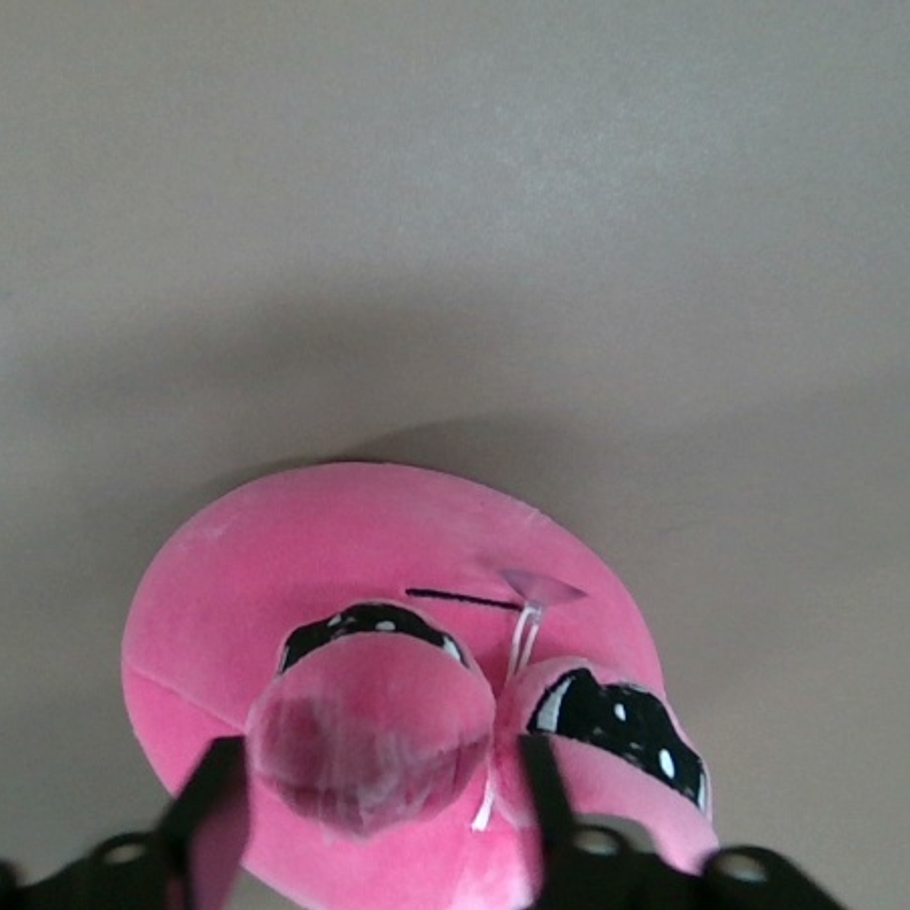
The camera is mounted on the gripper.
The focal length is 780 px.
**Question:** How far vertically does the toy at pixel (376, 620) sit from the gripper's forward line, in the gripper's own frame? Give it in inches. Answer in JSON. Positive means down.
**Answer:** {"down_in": -1.0}

